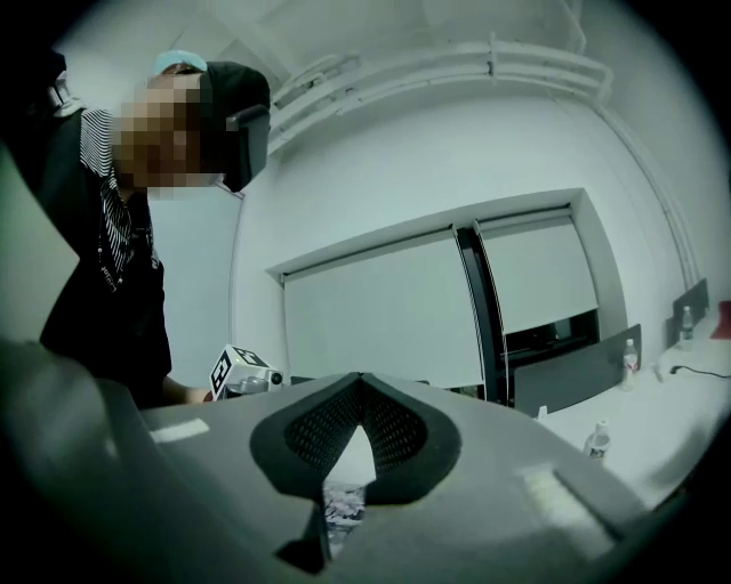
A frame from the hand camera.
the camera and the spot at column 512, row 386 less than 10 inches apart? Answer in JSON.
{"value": false}

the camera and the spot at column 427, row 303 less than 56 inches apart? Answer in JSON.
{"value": true}

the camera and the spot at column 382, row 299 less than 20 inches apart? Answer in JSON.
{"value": false}

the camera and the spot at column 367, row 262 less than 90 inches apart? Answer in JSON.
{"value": true}

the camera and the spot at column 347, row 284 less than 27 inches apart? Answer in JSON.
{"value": false}

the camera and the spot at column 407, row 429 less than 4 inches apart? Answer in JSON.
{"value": true}

